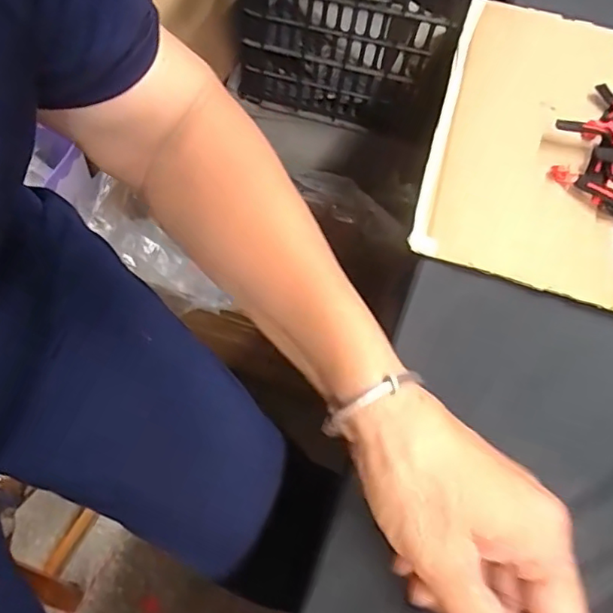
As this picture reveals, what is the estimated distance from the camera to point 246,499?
43.6 centimetres

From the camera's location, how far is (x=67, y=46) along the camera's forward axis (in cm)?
21.8

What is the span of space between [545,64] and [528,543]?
0.410m

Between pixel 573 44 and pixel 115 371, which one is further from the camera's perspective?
pixel 573 44

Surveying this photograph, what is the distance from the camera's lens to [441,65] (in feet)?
2.478

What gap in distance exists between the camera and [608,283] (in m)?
0.391

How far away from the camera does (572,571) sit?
0.775ft

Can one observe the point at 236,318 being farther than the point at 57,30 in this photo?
Yes

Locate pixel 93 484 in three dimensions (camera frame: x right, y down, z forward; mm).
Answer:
(-168, 138, 425)

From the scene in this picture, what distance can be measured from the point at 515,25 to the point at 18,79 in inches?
18.15

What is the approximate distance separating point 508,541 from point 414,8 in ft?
2.171

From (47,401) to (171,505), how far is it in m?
0.126

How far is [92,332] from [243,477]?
0.165 metres

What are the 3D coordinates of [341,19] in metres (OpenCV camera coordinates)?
(0.044, -0.384, 0.726)

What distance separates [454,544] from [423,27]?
66.8 cm

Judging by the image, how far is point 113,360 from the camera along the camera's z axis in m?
0.431

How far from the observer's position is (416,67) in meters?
0.764

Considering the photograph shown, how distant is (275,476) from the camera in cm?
44.1

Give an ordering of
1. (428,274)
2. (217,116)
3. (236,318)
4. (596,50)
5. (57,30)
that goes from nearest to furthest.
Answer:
(57,30) → (217,116) → (428,274) → (596,50) → (236,318)

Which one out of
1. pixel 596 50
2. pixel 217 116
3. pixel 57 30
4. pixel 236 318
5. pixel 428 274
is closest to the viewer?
pixel 57 30

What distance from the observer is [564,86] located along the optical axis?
473 mm

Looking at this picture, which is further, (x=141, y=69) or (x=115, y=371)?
(x=115, y=371)

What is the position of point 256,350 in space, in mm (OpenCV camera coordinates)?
(-79, 64, 829)
